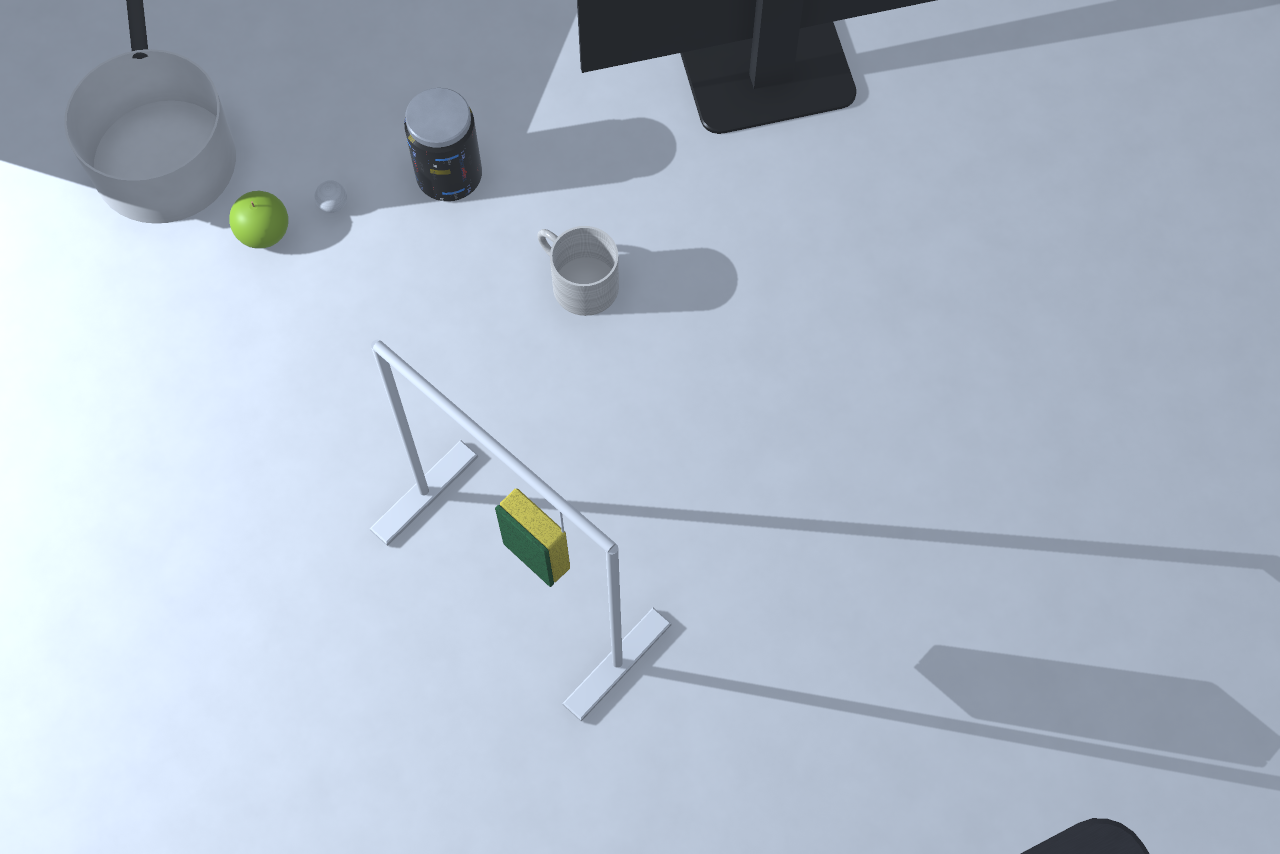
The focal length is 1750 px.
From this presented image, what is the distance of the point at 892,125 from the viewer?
2.393m

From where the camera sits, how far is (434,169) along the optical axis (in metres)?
2.267

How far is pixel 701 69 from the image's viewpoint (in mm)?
2417

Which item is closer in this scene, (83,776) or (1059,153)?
(83,776)

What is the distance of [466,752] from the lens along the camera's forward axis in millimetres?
2057

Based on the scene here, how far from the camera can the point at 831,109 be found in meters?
2.396

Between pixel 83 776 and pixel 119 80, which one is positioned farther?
pixel 119 80

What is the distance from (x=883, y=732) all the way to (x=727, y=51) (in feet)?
3.173

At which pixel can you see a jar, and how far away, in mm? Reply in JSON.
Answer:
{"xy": [443, 144], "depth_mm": 2218}

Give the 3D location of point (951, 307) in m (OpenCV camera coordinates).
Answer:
(0.406, -0.156, 2.284)

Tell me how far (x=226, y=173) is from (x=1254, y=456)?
1385 mm

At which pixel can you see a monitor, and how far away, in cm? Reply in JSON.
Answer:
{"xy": [734, 52], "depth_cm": 242.8}

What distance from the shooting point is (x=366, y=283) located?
2299 mm

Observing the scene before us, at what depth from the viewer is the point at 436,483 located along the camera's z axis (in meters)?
2.176

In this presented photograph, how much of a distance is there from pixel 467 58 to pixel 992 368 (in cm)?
84.0

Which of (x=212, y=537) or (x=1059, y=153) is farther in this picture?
(x=1059, y=153)

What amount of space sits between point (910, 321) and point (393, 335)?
2.203ft

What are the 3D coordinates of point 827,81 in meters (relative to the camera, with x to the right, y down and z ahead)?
(0.258, -0.475, 2.409)

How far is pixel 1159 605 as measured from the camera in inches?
83.71
